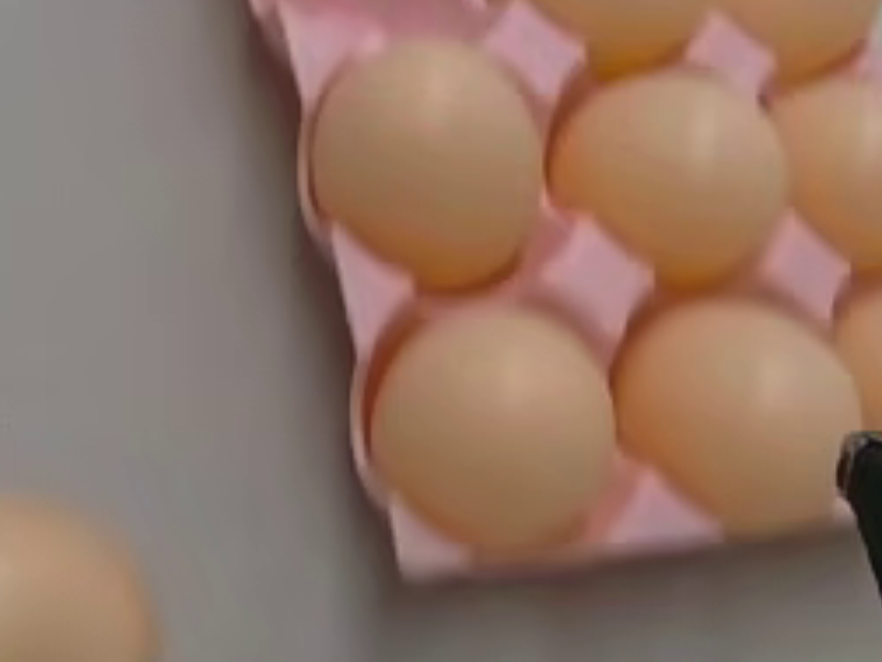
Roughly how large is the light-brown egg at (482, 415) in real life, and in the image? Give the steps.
True size ≈ 3.7 cm
Opposite edges: (396, 358), (600, 494)
Size in pixels = √((600 − 396)² + (494 − 358)²) = 245 px
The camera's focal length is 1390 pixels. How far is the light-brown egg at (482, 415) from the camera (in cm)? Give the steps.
Distance = focal length × true size / size in pixels = 1390 × 3.7 / 245 = 21.0 cm
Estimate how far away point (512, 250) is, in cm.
23.3
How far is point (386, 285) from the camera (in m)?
0.222
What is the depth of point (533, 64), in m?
0.247
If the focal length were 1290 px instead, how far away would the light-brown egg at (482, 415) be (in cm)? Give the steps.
Distance = focal length × true size / size in pixels = 1290 × 3.7 / 245 = 19.5 cm
